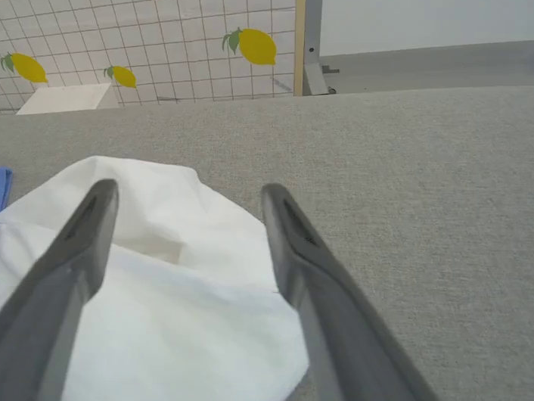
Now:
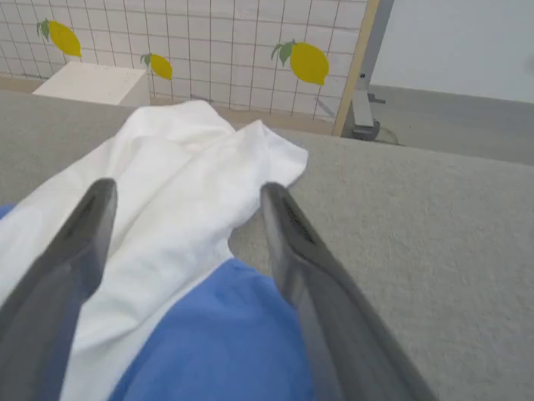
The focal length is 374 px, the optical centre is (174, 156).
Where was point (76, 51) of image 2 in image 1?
[42, 78]
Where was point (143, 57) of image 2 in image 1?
[106, 71]
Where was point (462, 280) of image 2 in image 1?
[372, 180]
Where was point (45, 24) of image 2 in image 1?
[8, 58]
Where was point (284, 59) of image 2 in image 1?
[234, 47]
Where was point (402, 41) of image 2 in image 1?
[340, 11]
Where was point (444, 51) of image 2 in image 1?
[380, 12]
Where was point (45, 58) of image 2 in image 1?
[14, 90]
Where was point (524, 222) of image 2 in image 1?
[426, 129]
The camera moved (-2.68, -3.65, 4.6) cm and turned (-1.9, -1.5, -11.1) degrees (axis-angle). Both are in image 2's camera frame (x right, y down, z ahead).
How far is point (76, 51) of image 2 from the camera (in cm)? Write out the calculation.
Match in image 1: (42, 78)
Lens distortion: small
Without the rotation = (42, 78) rotated by (1.9, 1.5, 11.1) degrees = (70, 43)
Shift in y = 43 − 51 = -8 px, too small to triangulate
Depth ≈ 97.2 cm
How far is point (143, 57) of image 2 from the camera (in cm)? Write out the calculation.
Match in image 1: (106, 71)
Lens distortion: small
Without the rotation = (106, 71) rotated by (1.9, 1.5, 11.1) degrees = (134, 48)
Shift in x = 134 − 143 = -9 px, too small to triangulate
Depth ≈ 91.4 cm
